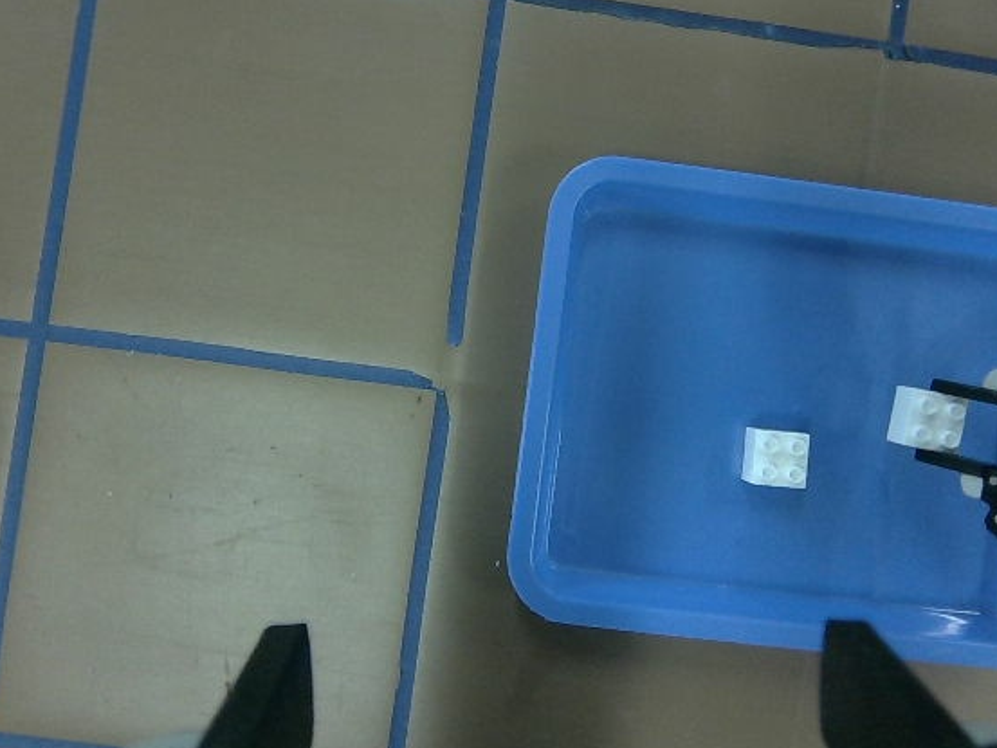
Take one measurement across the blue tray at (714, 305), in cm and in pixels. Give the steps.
Actual size ≈ 24.2 cm
Opposite edges: (784, 646), (837, 187)
Apparent size = sqrt((837 - 784)^2 + (646 - 187)^2) = 462 px
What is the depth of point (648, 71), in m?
0.486
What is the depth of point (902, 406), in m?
0.454
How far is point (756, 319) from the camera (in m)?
0.497
